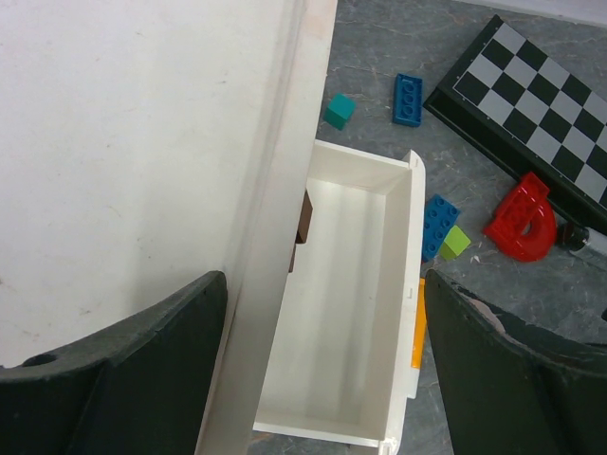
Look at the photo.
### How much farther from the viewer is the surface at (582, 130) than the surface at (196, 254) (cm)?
31.2

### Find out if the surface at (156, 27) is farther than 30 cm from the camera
no

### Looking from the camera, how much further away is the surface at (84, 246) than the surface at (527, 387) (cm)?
8.5

